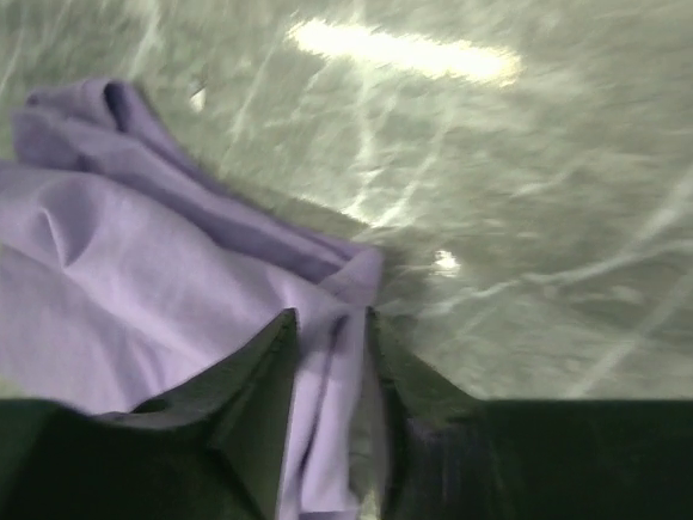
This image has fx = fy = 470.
What's the distance from my viewpoint to the spot at x=104, y=14?
Options: 16.7 inches | 29.3 inches | 9.5 inches
9.5 inches
If you stretched a string from the spot at x=181, y=101 straight to the spot at x=658, y=74, how long would it be?
Options: 5.3 inches | 7.9 inches | 3.6 inches | 2.4 inches
7.9 inches
I need to know: is the spot at x=305, y=475 over 4 inches from the camera?
Options: No | Yes
Yes
Nearer to camera: the spot at x=146, y=206, or the spot at x=607, y=353?
Options: the spot at x=607, y=353 | the spot at x=146, y=206
the spot at x=607, y=353
Guess how far the spot at x=658, y=74 is from the lens.
Options: 2.6 inches | 0.6 inches | 5.5 inches | 1.2 inches
5.5 inches
Does the spot at x=181, y=101 or the spot at x=601, y=245 sit farther from the camera?
Options: the spot at x=181, y=101 | the spot at x=601, y=245
the spot at x=181, y=101
